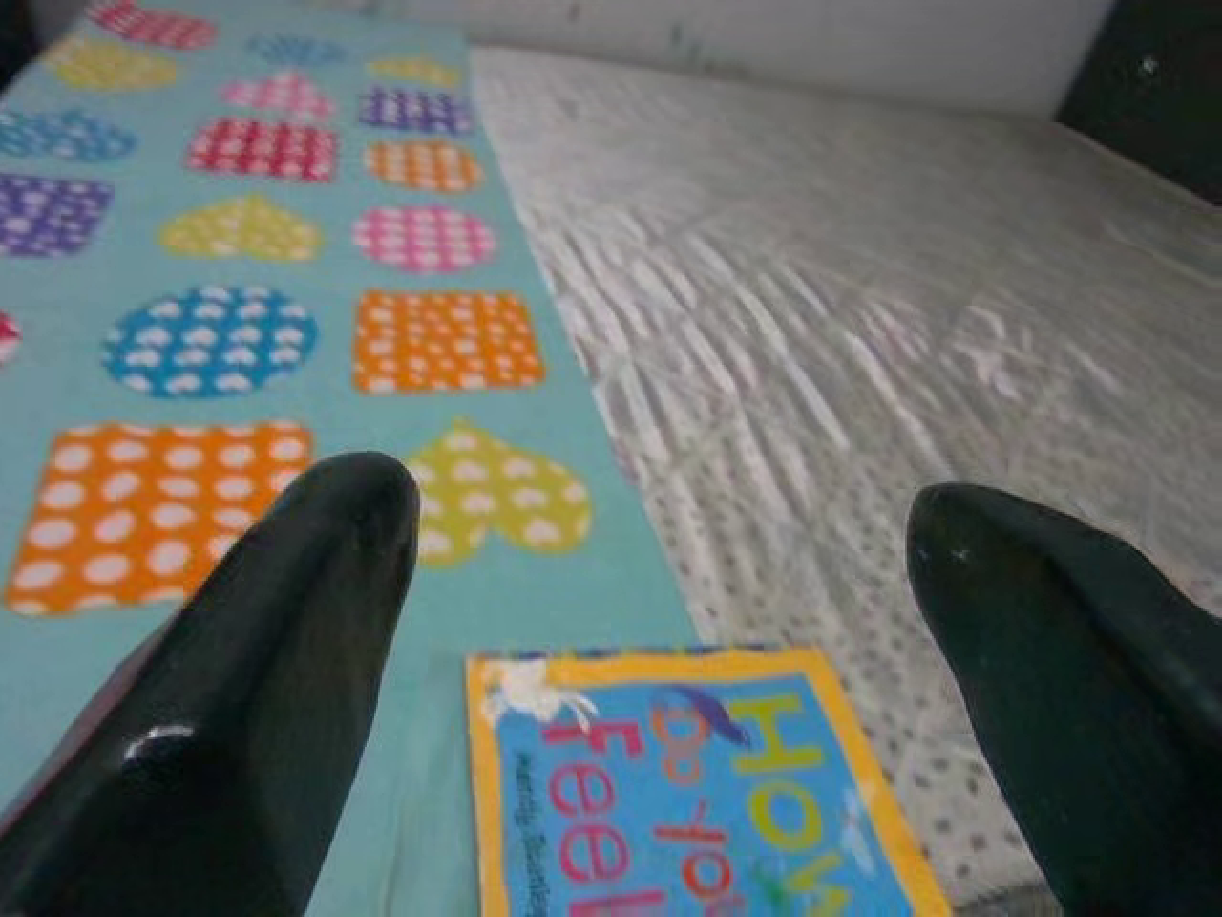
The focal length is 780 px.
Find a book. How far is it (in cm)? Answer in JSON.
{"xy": [695, 782], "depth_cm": 32.9}
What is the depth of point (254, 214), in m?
0.67
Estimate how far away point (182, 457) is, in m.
0.43
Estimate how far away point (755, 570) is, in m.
0.45
